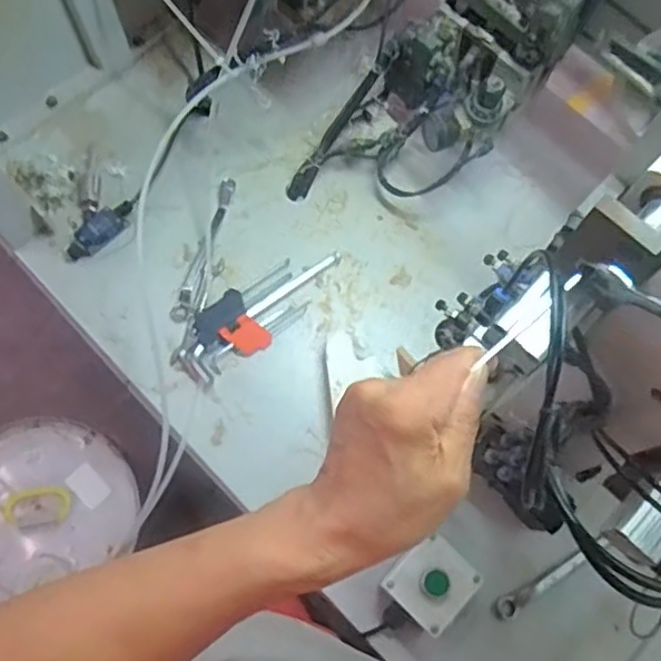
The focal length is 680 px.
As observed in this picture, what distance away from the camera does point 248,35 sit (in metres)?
0.728

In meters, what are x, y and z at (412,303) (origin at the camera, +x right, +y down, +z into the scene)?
(0.102, -0.034, 0.846)

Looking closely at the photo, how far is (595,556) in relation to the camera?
15.24 inches

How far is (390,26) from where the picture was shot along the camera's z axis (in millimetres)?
862

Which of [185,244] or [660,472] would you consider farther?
[185,244]

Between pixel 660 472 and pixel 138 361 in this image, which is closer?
pixel 660 472

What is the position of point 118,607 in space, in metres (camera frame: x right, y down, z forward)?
(-0.106, 0.138, 0.338)

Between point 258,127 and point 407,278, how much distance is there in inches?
11.82

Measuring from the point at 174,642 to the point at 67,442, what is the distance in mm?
721

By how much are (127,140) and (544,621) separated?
2.562ft

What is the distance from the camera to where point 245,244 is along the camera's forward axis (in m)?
0.866

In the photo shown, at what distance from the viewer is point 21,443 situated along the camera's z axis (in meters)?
0.993

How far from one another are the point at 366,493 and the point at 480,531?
1.546 ft

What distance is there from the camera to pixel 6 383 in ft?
4.931

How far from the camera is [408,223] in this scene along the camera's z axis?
881mm

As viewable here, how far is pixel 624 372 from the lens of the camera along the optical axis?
1.514 feet

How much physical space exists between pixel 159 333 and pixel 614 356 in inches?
21.07

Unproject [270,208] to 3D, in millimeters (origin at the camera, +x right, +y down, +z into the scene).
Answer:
(-78, -160, 889)

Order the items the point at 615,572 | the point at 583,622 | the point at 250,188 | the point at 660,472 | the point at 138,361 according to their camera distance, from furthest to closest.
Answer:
the point at 250,188 > the point at 138,361 > the point at 583,622 > the point at 660,472 > the point at 615,572

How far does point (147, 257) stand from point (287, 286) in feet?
0.581

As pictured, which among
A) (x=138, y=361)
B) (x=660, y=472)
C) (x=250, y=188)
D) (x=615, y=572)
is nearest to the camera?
(x=615, y=572)

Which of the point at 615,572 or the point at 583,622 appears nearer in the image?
the point at 615,572

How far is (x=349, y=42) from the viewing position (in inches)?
37.82
